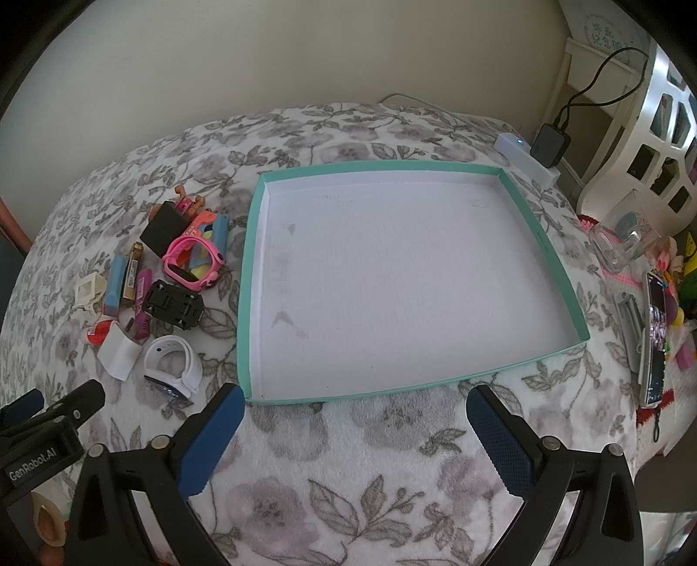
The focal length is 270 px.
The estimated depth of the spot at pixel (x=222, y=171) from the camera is 30.8 cm.
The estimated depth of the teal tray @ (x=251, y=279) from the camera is 20.4 cm.
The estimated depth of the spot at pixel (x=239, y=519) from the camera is 14.0 cm.
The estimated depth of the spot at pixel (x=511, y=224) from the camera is 25.9 cm.
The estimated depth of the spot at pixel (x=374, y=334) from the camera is 20.4 cm.
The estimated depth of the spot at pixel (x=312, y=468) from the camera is 16.2 cm.
